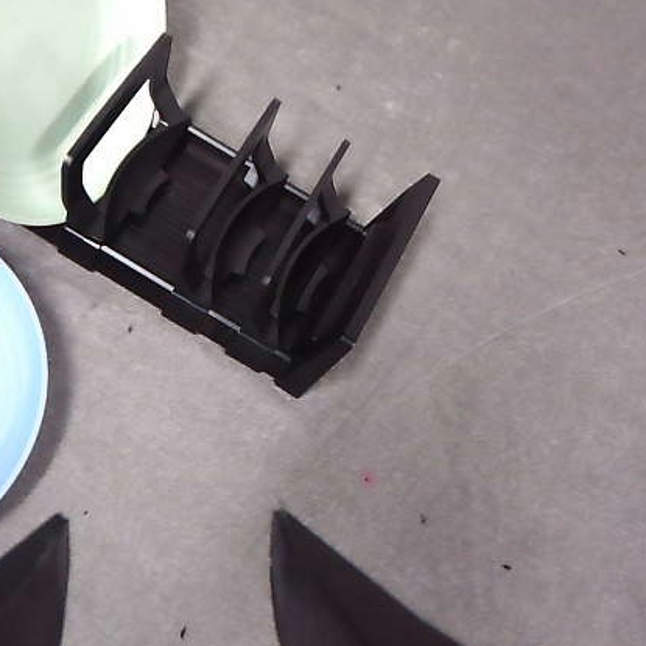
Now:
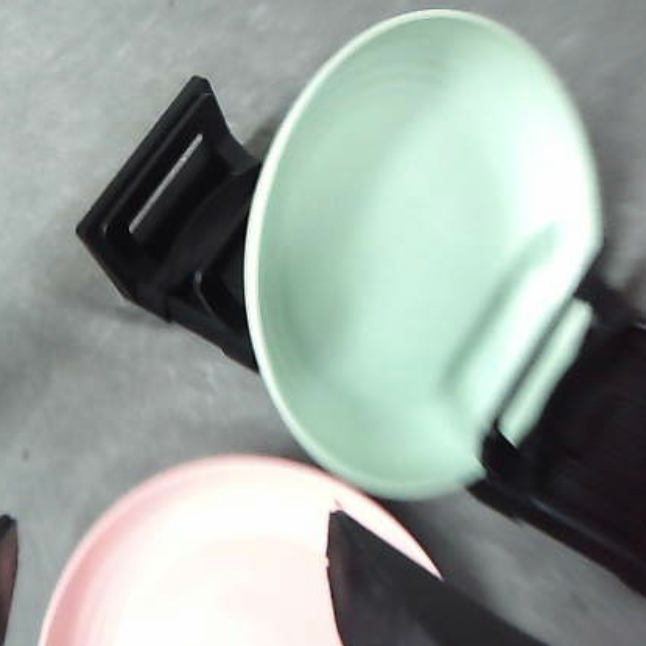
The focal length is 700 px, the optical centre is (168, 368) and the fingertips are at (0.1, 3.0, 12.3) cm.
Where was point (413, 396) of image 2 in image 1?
[13, 149]
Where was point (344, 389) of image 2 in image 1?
out of view
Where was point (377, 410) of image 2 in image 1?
out of view
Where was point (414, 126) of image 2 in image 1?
out of view
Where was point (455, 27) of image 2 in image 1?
out of view
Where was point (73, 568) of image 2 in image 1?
out of view
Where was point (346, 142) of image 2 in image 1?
out of view
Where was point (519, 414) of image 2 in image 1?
[96, 175]
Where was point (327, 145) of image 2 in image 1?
out of view
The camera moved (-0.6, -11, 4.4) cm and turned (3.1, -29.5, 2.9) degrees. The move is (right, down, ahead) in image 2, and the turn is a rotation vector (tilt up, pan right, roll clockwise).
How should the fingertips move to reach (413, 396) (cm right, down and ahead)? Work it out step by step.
Same point in image 1: (13, 149)
Lens distortion: small
Without the rotation = (13, 149) rotated by (-3.1, 29.5, -2.9) degrees = (371, 186)
Disparity in y = 186 - 396 = -210 px
Pixels from centre = 186 - 368 = -182 px
Depth = (focal length * move down - pixels from centre * move ahead) / disparity = (700 * (-11) - (-182) * 4.4) / (-210) = (-7700 - (-800.8)) / (-210) = -6899.2 / (-210) = 32.9 cm
Right of the camera = (x - centre x) * depth / focal length = (413 - 168) * 32.9 / 700 = 11.5 cm
Down from the camera = (y - centre y) * depth / focal length = (396 - 368) * 32.9 / 700 = 1.3 cm
Offset = (right, down, depth) - fingertips = (11.5, 1.3, 32.9) - (0.1, 3.0, 12.3) = (11.4, -1.7, 20.6) cm
Between the fingers? no
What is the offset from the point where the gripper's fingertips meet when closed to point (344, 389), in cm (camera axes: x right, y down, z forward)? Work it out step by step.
Same point in image 1: out of view, so can't triangulate
Estimated depth: about 31.4 cm
Right of the camera = (x - centre x) * depth / focal length = (344 - 168) * 31.4 / 700 = 7.9 cm
Down from the camera = (y - centre y) * depth / focal length = (389 - 368) * 31.4 / 700 = 0.9 cm
Offset = (right, down, depth) - fingertips = (7.9, 0.9, 31.4) - (0.1, 3.0, 12.3) = (7.8, -2.1, 19.1) cm
Between the fingers? no
